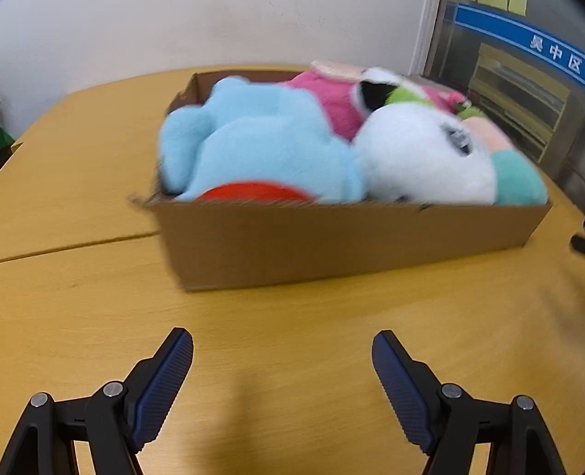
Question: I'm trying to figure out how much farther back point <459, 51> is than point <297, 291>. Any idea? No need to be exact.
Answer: Roughly 60 cm.

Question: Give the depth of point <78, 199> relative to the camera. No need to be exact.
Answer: Roughly 28 cm.

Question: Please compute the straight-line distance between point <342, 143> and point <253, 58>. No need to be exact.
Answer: Roughly 73 cm.

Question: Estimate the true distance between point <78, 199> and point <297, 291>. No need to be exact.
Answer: Roughly 30 cm.

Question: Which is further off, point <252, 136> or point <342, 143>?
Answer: Point <342, 143>.

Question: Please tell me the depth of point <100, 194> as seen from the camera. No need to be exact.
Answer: Roughly 29 cm.

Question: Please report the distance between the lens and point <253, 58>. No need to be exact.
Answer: Roughly 76 cm.

